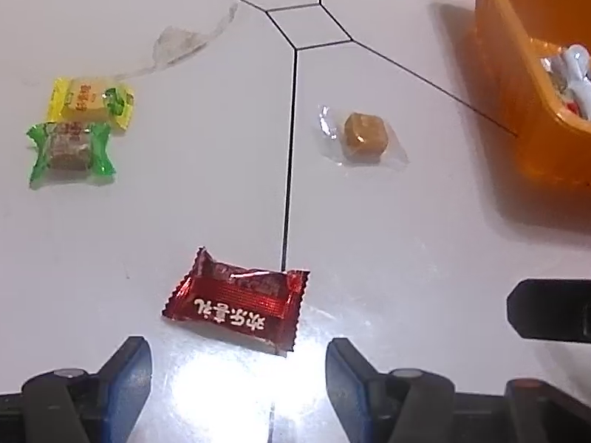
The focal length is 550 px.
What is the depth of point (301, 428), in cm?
20.4
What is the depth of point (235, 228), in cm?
25.4
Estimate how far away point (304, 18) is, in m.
0.36
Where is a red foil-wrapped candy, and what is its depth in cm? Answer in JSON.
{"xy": [248, 302], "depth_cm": 21.7}
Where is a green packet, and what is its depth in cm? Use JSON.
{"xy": [72, 148], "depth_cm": 24.9}
